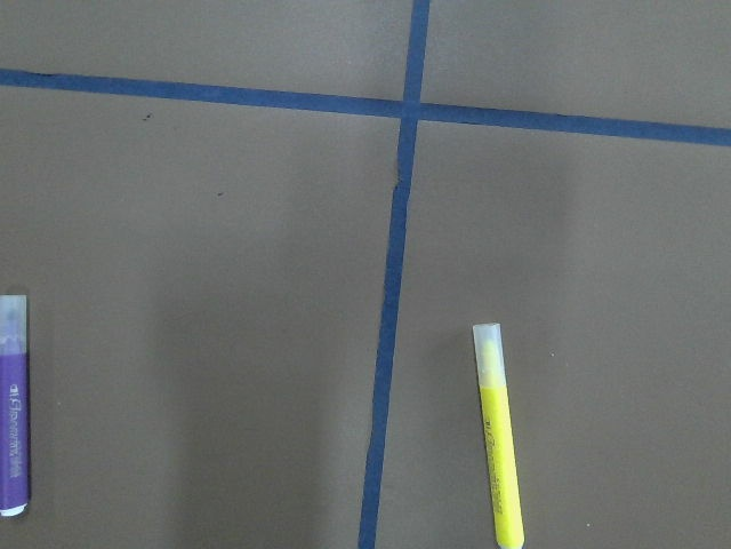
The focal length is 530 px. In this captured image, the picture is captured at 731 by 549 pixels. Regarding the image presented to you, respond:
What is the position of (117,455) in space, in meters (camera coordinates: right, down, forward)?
(-0.154, 0.113, 0.325)

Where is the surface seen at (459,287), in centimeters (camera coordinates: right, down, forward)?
(5.6, 0.9, 31.7)

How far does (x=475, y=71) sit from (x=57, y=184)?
0.265 metres

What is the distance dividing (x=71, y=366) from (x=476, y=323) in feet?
0.822

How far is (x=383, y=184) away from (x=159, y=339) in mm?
166

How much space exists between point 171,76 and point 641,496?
38.0 cm

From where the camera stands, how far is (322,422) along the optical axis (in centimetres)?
32.1

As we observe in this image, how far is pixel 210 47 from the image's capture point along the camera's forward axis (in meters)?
0.323

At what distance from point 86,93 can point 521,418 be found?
1.088 ft

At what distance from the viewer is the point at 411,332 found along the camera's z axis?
12.54 inches

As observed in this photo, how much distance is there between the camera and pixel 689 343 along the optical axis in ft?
1.026

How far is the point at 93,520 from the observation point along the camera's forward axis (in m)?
0.326

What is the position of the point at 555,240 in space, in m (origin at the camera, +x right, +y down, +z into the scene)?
(0.113, -0.019, 0.315)

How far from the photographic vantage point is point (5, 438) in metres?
0.318

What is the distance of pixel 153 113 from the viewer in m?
0.324

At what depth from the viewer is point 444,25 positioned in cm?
31.7

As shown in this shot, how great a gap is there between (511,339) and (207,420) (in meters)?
0.191

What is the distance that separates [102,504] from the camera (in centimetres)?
32.6
